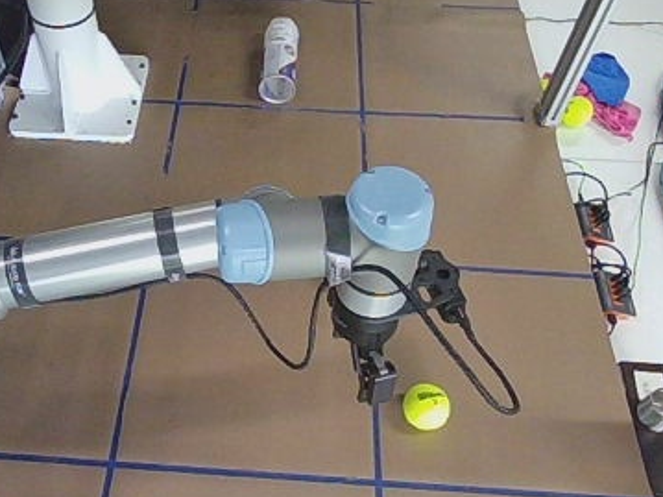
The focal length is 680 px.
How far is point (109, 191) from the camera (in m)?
1.34
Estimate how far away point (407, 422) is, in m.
1.06
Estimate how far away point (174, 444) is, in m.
1.04
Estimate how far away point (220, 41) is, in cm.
159.6
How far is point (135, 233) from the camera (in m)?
0.72
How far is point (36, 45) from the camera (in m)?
1.38
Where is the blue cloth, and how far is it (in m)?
(606, 78), 1.648 m
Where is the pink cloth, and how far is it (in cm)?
(625, 117), 157.9 cm
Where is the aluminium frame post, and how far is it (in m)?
(604, 6), 1.200 m
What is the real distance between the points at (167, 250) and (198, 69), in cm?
92.9
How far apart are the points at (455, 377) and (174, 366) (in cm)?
45.6
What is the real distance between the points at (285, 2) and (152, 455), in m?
1.18
